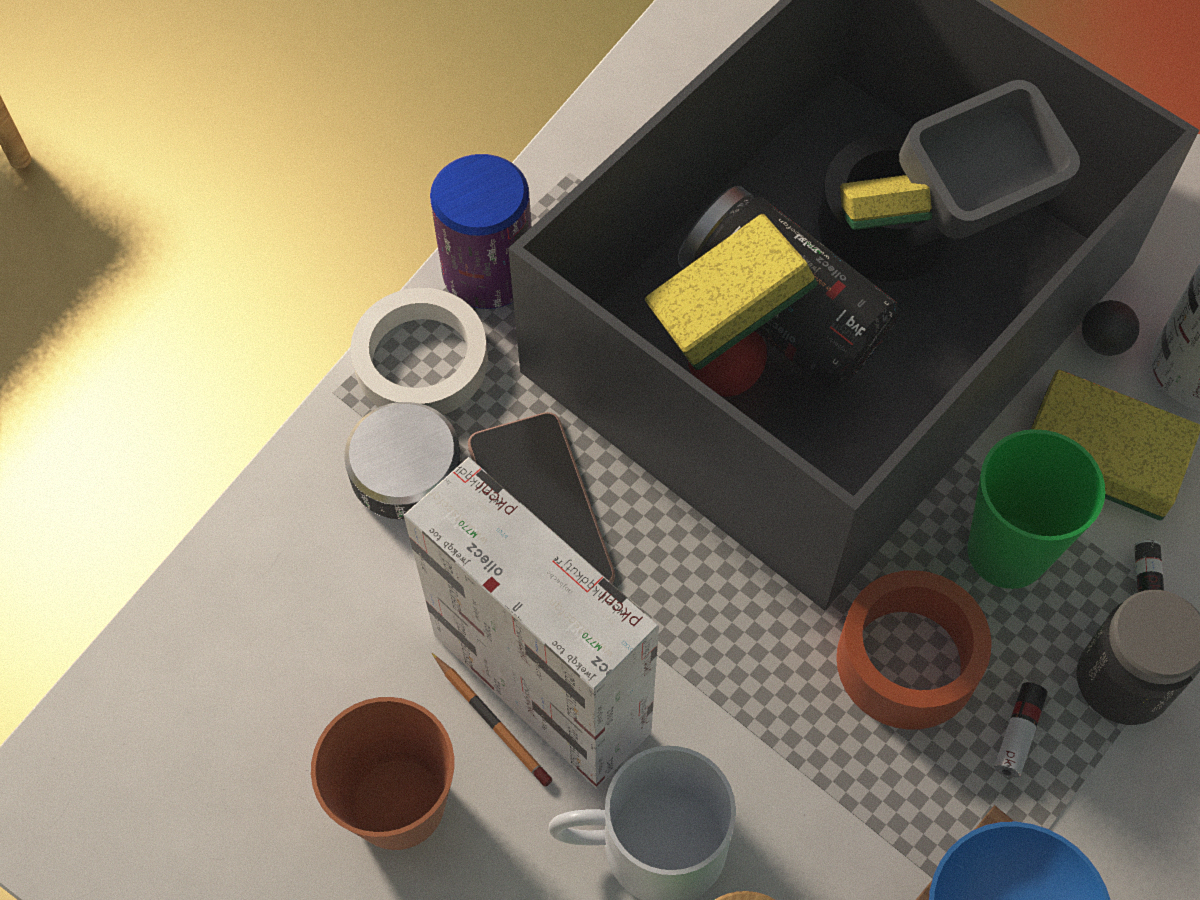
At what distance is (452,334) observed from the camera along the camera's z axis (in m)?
1.32

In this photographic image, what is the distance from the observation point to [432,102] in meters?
2.21

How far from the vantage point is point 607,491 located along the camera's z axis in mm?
1256

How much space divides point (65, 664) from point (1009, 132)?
3.864 ft

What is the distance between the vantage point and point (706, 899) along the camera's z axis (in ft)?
3.67

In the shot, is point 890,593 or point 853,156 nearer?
point 890,593

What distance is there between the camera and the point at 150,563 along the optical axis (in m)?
1.91

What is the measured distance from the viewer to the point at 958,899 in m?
1.04

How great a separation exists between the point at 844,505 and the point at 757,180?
0.41 m

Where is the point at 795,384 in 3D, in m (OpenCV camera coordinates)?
(0.151, -0.050, 1.294)

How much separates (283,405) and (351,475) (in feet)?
2.64

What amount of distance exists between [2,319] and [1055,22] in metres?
1.43

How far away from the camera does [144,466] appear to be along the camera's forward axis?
1.97m

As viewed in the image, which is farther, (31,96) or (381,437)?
(31,96)

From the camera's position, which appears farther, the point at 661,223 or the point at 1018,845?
the point at 661,223

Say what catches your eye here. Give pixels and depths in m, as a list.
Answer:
- ball (1110, 328): 1.275 m

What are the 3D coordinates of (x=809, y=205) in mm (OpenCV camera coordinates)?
(171, -200, 1371)

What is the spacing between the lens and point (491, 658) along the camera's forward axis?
111.6 cm
